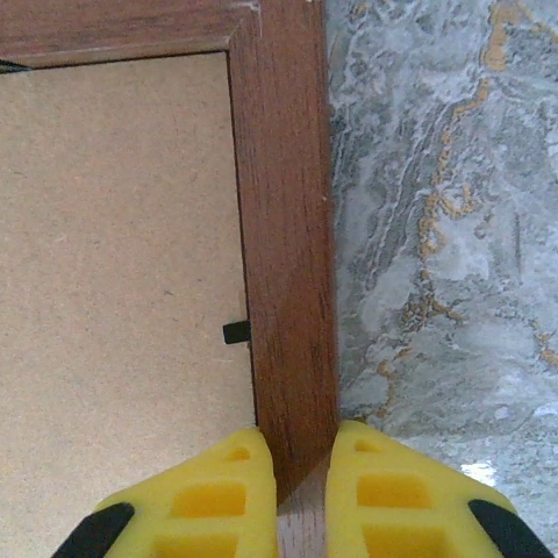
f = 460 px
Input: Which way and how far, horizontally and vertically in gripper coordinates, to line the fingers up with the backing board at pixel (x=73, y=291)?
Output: 2.0 in to the left / 1.0 in up
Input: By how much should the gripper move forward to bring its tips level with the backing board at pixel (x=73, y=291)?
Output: 0.8 in
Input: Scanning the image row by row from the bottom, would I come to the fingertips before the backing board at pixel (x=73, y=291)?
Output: yes
